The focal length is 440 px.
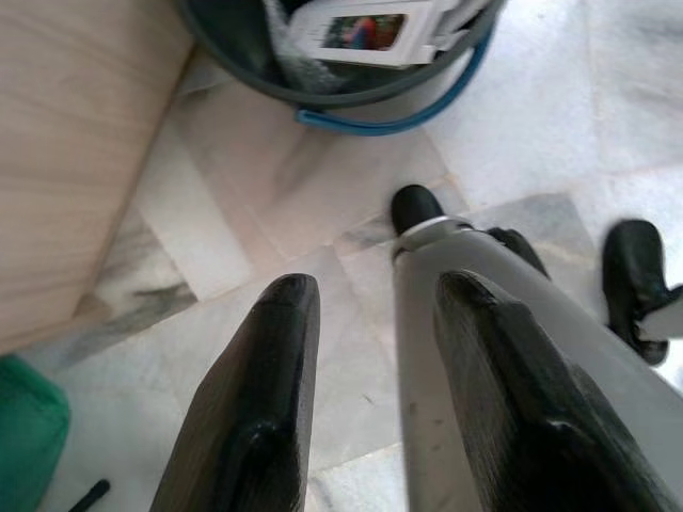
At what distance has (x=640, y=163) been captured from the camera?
1.853ft

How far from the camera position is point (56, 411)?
2.455 feet

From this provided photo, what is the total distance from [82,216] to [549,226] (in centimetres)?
61.2

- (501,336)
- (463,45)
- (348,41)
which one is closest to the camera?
(501,336)

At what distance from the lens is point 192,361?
69.5 cm

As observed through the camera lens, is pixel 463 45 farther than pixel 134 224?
No

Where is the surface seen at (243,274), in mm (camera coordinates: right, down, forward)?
(-153, 36, 664)

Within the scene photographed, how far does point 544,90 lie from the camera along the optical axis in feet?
1.881

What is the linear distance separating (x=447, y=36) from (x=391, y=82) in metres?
0.056

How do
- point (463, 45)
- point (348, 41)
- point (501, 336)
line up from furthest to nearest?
point (348, 41) → point (463, 45) → point (501, 336)

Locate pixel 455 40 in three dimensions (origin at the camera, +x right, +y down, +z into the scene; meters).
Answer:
(0.088, -0.167, 0.344)

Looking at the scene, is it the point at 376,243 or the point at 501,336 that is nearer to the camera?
the point at 501,336

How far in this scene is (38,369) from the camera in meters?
0.756

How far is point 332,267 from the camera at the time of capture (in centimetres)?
64.1

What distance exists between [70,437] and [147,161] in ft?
1.724

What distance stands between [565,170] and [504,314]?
583mm

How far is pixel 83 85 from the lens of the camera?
0.435m

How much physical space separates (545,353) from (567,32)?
25.08 inches

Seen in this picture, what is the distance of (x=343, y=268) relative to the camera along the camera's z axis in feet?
2.094

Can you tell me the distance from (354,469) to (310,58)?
0.575 metres

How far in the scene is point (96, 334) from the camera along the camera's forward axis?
0.720m

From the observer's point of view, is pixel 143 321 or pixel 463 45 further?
pixel 143 321

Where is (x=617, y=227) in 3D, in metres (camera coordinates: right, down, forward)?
(0.361, -0.030, 0.573)
